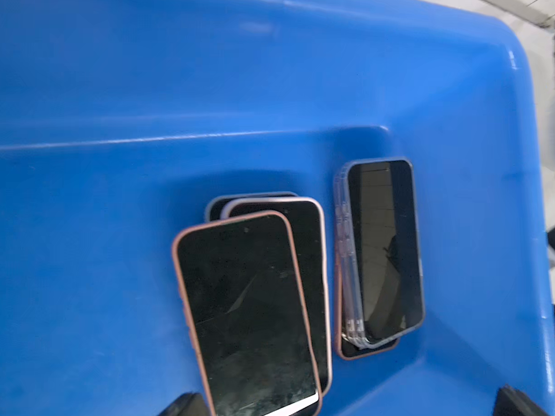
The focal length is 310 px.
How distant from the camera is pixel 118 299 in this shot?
21.1 cm

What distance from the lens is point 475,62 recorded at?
7.64 inches

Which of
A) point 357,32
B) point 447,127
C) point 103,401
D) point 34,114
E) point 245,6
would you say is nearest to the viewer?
point 245,6

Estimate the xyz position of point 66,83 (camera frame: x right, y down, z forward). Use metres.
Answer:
(-0.087, -0.049, 0.154)

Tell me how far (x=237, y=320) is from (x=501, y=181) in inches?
8.54

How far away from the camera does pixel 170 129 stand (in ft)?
0.705

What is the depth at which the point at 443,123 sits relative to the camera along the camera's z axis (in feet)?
0.816

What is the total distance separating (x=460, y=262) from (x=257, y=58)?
22.7cm

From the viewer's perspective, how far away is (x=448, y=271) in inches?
10.25

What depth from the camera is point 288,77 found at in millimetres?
178

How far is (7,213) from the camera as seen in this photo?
0.195 metres

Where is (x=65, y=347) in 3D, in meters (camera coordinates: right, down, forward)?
(-0.120, 0.077, 0.201)

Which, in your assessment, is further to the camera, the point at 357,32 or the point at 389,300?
the point at 389,300

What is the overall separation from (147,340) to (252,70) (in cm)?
17.1

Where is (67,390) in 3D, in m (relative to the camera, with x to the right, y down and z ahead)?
(-0.120, 0.100, 0.200)

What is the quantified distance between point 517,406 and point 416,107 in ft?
0.790

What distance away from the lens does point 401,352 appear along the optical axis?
293 mm

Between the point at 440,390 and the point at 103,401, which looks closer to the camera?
the point at 103,401

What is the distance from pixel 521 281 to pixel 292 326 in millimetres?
181

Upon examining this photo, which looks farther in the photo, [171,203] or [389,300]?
[389,300]

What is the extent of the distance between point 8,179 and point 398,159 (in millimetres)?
257

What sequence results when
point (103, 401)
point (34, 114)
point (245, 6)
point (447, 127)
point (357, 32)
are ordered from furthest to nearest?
point (447, 127), point (103, 401), point (34, 114), point (357, 32), point (245, 6)

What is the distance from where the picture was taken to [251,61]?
15.7 centimetres
